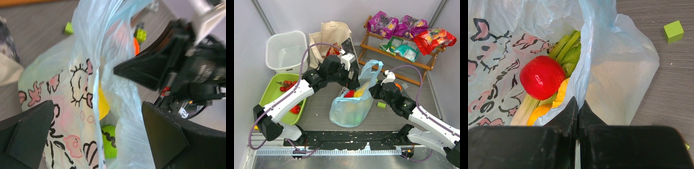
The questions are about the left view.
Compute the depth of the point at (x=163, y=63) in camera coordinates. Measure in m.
Approx. 0.228 m
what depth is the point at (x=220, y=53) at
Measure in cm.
Approx. 21.4 cm
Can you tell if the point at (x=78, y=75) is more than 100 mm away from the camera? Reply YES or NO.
YES
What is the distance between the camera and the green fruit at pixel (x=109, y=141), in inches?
Approx. 14.3 in
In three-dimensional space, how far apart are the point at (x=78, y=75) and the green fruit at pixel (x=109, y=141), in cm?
Approx. 21.7 cm
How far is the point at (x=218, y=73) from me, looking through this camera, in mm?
Approx. 215 mm
